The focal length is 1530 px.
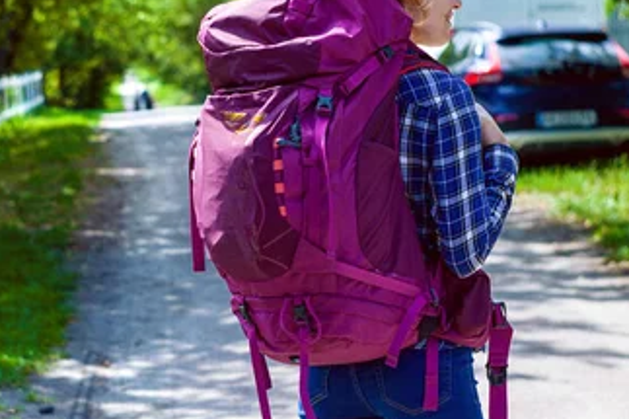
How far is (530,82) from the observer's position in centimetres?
1560

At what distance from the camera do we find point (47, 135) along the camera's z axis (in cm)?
2762

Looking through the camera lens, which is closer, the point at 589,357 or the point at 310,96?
the point at 310,96

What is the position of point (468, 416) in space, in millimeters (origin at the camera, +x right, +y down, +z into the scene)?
(292, 393, 2949)

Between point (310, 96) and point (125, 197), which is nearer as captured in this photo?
point (310, 96)

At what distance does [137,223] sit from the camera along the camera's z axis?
46.5 ft

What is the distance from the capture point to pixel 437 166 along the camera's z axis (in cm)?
284

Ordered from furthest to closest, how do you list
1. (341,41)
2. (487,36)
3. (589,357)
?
(487,36)
(589,357)
(341,41)

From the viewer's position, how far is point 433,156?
285cm

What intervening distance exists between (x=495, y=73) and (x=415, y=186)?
42.4 feet

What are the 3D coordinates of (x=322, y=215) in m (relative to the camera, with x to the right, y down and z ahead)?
(0.01, 0.01, 2.79)

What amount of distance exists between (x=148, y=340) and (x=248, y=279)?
595 centimetres

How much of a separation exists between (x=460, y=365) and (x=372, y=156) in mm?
460

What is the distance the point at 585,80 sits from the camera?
1569cm

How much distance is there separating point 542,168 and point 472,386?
526 inches

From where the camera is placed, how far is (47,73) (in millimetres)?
64492

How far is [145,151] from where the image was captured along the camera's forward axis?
23.2 m

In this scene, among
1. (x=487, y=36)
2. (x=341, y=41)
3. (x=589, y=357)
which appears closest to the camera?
(x=341, y=41)

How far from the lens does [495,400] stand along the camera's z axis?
3174 millimetres

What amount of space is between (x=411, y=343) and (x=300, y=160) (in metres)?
0.42

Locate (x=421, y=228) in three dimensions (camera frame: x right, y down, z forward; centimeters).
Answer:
(20, 4, 295)

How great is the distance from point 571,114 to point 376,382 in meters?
12.9
